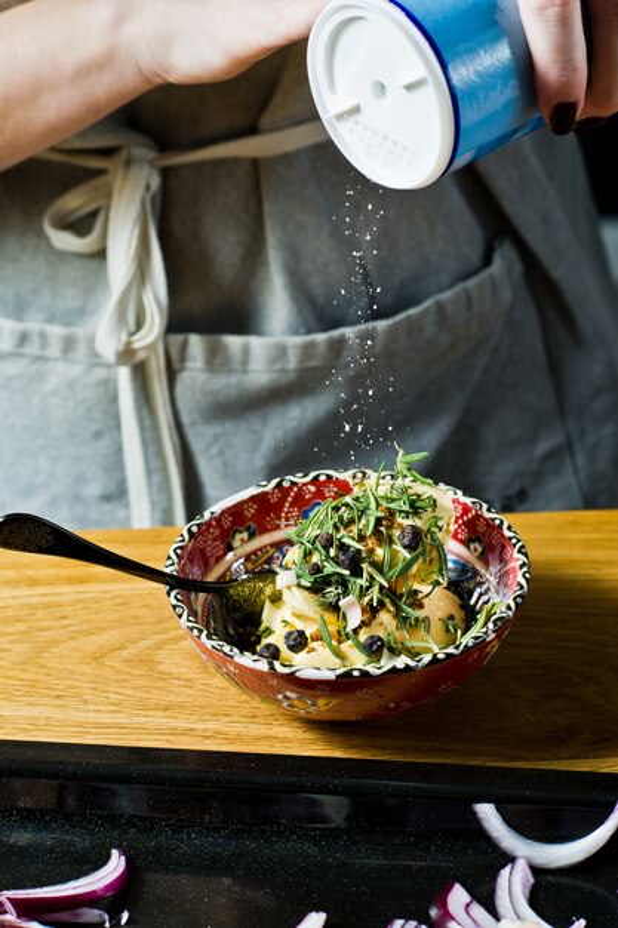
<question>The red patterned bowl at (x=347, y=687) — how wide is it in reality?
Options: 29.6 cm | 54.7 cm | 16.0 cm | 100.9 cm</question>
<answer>16.0 cm</answer>
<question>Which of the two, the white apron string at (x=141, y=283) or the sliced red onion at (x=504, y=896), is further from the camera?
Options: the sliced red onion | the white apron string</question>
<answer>the white apron string</answer>
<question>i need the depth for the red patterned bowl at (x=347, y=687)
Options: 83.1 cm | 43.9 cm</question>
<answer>83.1 cm</answer>
